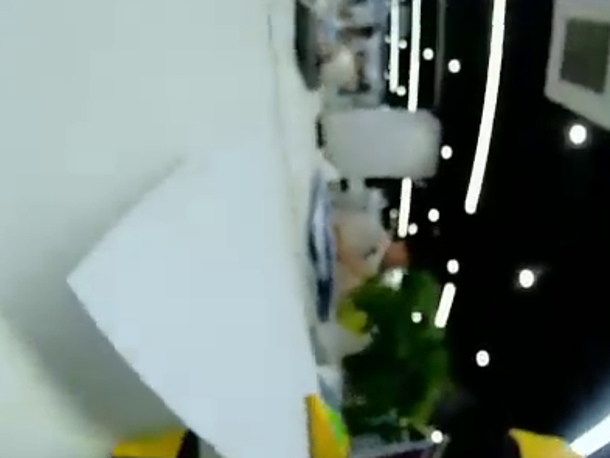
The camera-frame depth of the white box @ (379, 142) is 5.10 meters.
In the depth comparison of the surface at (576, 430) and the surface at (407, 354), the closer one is the surface at (407, 354).
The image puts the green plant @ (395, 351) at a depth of 0.50 meters.
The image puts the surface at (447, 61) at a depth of 4.49 meters.
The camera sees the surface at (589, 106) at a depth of 1.61 meters.
